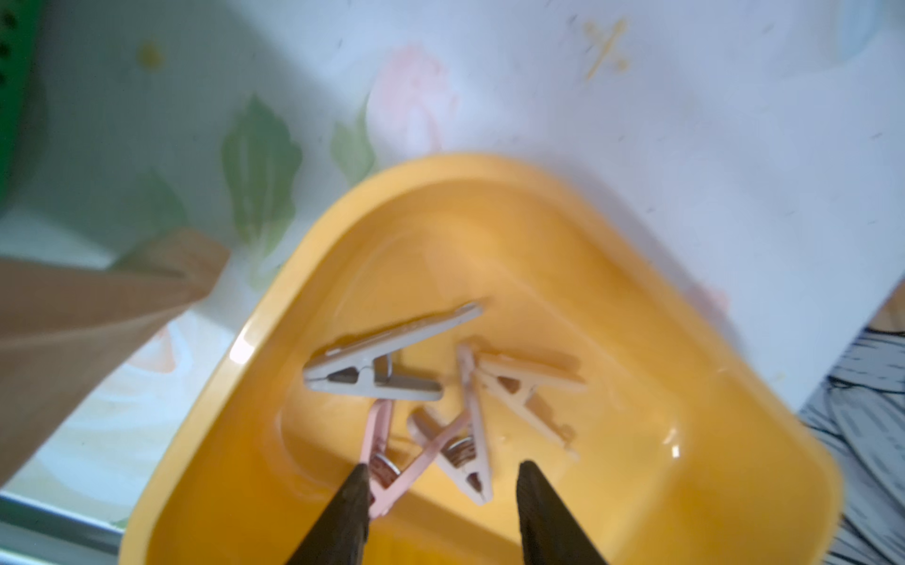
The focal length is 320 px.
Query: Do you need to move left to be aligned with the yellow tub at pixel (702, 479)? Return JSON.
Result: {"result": false}
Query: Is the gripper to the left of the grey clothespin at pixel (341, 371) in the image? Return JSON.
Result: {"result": false}
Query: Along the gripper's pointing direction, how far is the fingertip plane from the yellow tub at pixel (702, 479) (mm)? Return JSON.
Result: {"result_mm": 52}
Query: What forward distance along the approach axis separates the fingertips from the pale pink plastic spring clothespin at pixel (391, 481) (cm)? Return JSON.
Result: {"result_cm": 3.0}
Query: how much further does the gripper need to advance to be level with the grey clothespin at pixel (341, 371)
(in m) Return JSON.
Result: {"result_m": 0.042}
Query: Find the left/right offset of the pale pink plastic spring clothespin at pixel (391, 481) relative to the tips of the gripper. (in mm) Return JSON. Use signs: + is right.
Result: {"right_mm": -25}
